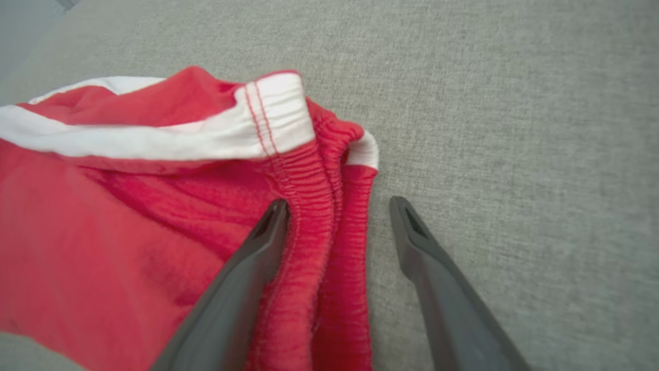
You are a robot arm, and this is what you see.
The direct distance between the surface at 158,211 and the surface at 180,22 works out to 6.6in.
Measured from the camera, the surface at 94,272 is 4.6in away.
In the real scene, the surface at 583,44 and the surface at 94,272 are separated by 9.7in, point to point.
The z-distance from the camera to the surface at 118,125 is 4.3in.
